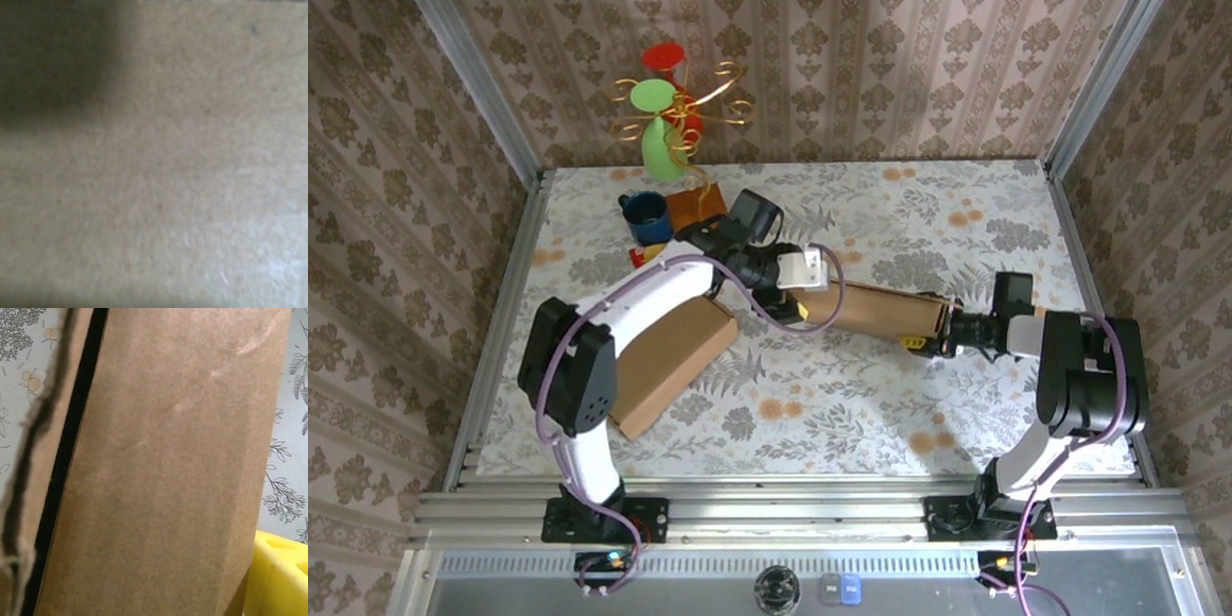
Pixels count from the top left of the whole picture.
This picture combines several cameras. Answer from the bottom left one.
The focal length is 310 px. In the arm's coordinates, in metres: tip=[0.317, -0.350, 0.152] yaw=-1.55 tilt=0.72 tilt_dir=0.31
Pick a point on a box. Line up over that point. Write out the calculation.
Box: at (178, 443)
Where the gripper would land: (122, 547)
Offset right in the image ~ 0.021 m
Offset up in the image ~ 0.027 m
Image right, in the arm's axes = (cos(yaw), sin(yaw)) = (cos(-1.55), sin(-1.55)) = (0.021, -1.000)
Image up, in the arm's axes = (-sin(yaw), cos(yaw)) = (1.000, 0.021)
Move = offset right * image right + offset up * image up = 0.021 * (0.021, -1.000) + 0.027 * (1.000, 0.021) = (0.027, -0.020) m
Goal = tip + move = (0.317, -0.350) + (0.027, -0.020) = (0.344, -0.370) m
Length of the move = sqrt(0.027**2 + (-0.020)**2) = 0.034 m
Lined up before moving (within 0.02 m)? 0.034 >= 0.02, so no
